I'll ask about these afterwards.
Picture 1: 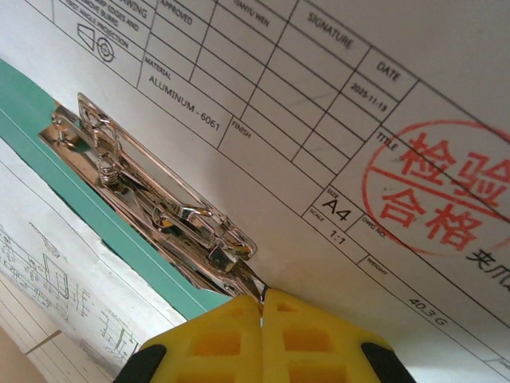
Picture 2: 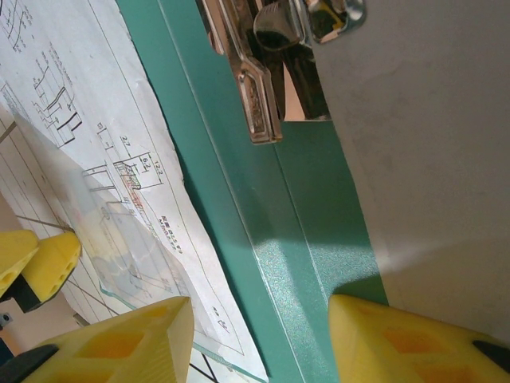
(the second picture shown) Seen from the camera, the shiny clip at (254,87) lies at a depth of 6.9 centimeters.
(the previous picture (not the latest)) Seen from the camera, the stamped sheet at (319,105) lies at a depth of 5.7 centimeters.
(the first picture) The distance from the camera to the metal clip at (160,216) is 10.2 centimeters.
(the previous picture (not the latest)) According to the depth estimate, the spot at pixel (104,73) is 8.1 centimeters from the camera.
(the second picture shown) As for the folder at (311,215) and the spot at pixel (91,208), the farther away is the spot at pixel (91,208).
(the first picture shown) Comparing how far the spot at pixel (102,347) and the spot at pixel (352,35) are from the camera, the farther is the spot at pixel (102,347).
